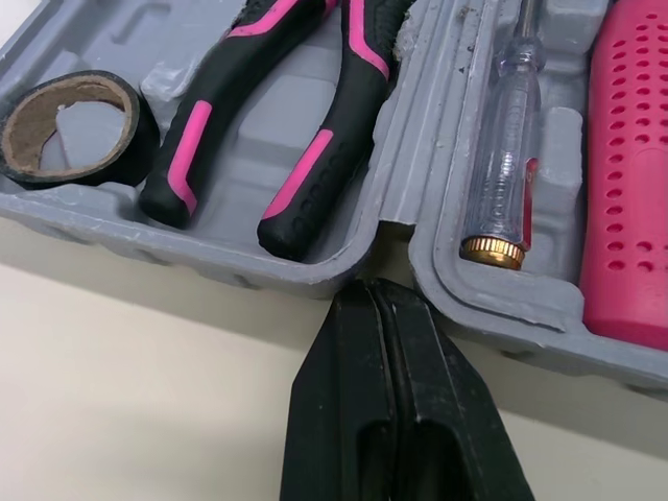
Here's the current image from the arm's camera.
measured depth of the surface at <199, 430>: 3.6 inches.
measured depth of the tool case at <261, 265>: 3.2 inches.
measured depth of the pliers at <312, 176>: 3.6 inches.
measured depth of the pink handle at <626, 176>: 3.5 inches.
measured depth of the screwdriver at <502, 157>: 3.8 inches.
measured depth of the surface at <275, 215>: 3.5 inches.
